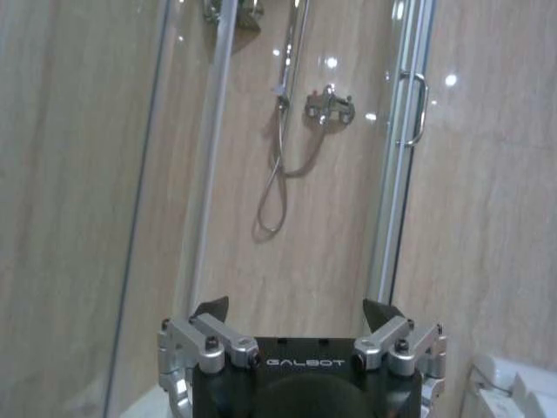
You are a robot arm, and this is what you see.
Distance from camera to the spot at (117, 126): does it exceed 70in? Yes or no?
no
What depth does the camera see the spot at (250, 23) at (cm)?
128.0cm
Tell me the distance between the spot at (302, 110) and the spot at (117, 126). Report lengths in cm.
71.5cm
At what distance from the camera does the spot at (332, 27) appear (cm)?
125.1cm
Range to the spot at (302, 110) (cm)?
124.7cm
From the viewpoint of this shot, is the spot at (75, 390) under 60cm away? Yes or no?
no
